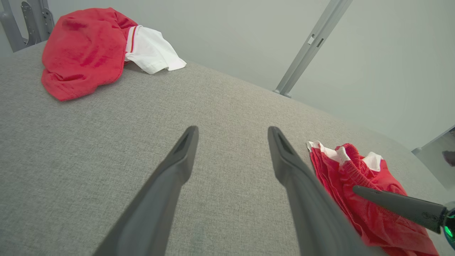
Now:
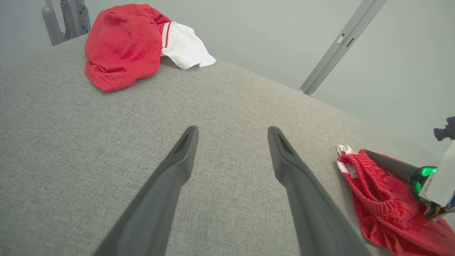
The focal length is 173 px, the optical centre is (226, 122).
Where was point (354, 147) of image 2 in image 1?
[324, 142]
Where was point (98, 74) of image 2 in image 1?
[54, 83]
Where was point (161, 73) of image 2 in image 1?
[126, 79]
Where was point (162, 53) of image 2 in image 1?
[127, 58]
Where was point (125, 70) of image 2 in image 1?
[84, 77]
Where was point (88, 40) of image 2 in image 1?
[46, 47]
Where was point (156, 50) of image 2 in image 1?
[119, 55]
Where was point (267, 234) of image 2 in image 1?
[235, 237]
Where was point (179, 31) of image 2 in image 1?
[146, 35]
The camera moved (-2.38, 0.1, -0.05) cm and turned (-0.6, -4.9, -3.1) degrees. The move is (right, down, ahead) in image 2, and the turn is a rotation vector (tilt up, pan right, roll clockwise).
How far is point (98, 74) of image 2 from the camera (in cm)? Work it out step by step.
Same point in image 1: (54, 83)
Lens distortion: too large to triangulate
Estimated depth ≈ 21.9 cm
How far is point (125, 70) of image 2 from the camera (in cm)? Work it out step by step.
Same point in image 1: (84, 77)
Lens distortion: too large to triangulate
Estimated depth ≈ 23.0 cm
